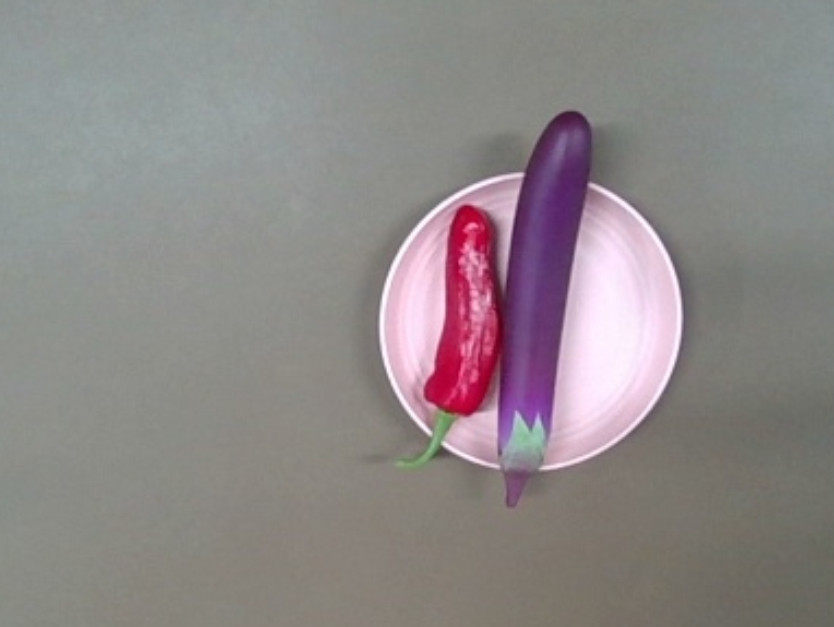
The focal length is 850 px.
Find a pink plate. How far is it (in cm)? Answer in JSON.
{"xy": [618, 352], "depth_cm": 58.0}
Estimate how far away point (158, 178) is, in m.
0.565
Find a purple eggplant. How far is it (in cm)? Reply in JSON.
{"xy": [562, 160], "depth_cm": 48.6}
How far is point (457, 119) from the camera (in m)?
0.547
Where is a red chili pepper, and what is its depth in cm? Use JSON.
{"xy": [468, 346], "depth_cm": 54.8}
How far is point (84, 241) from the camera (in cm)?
57.9
